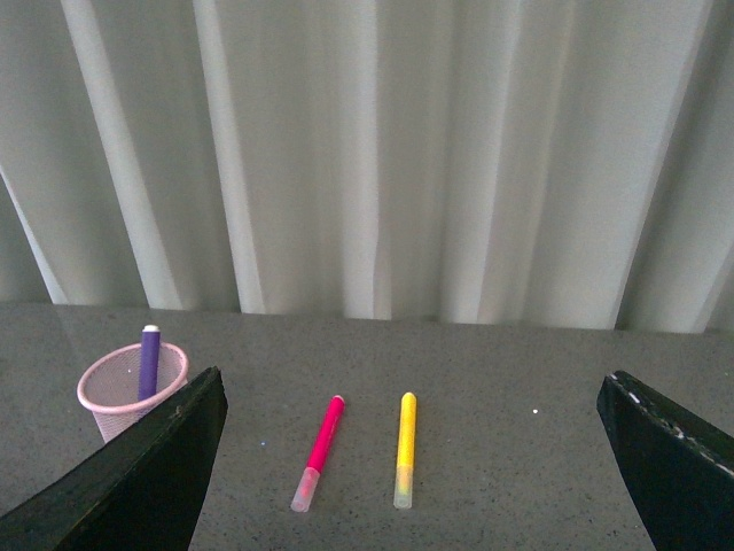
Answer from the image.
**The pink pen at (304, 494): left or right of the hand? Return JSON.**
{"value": "left"}

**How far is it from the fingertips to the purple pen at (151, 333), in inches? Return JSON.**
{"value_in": 13.5}

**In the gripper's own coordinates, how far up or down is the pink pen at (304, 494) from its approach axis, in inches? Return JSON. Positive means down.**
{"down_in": 11.3}

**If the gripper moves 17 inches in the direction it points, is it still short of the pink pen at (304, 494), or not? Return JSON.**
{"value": false}

